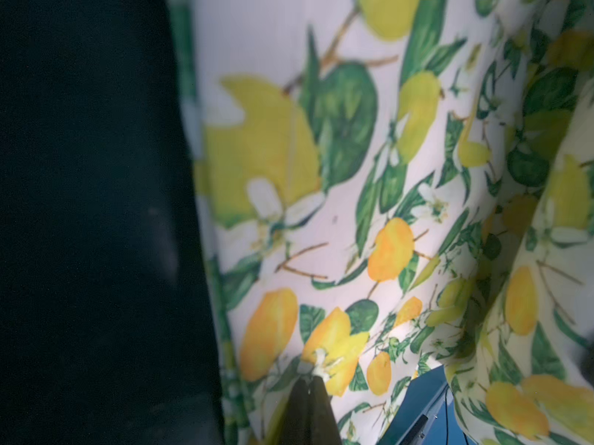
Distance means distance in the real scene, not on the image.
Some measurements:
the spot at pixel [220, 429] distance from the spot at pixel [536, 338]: 118 mm
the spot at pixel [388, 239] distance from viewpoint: 91 mm
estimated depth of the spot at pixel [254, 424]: 69 mm
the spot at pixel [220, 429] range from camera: 71 mm
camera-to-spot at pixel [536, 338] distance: 89 mm
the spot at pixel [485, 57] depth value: 90 mm
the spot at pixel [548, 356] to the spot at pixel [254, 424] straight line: 108 mm
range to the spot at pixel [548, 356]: 85 mm
